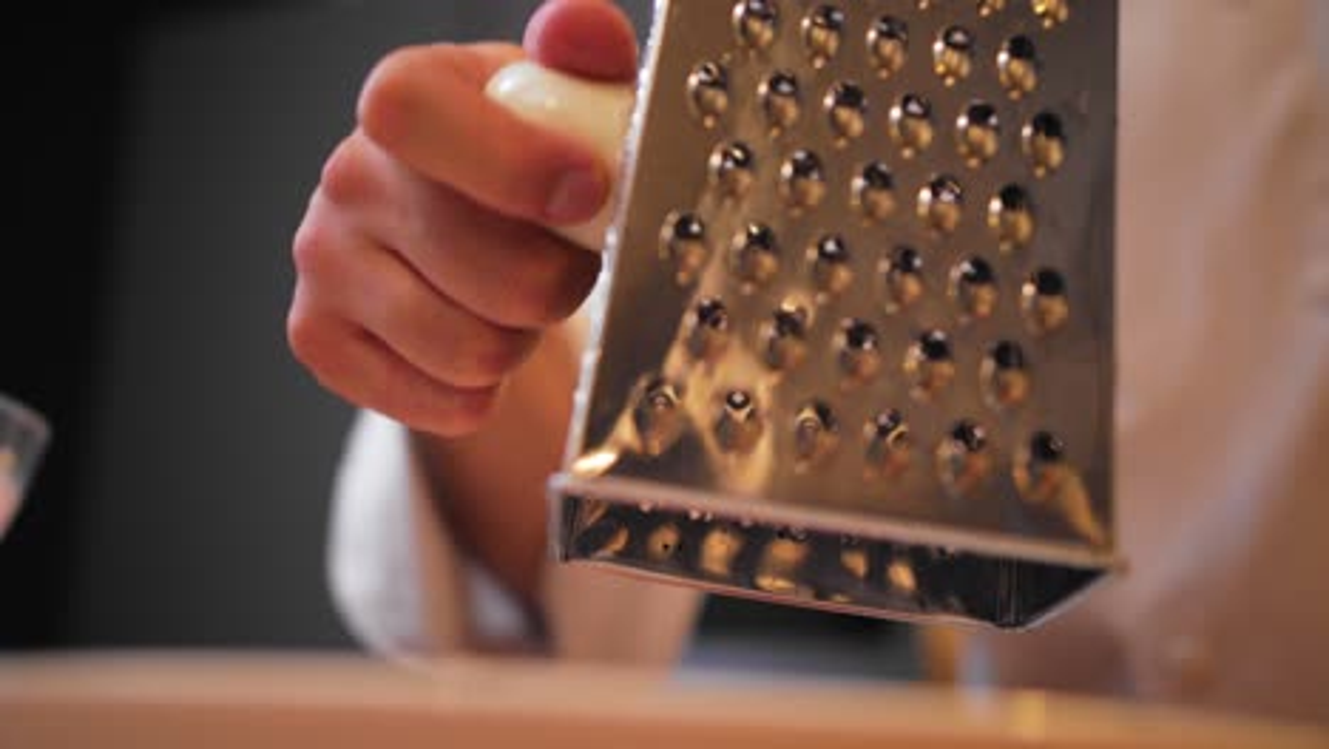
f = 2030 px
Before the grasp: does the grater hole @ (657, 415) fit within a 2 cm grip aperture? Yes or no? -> yes
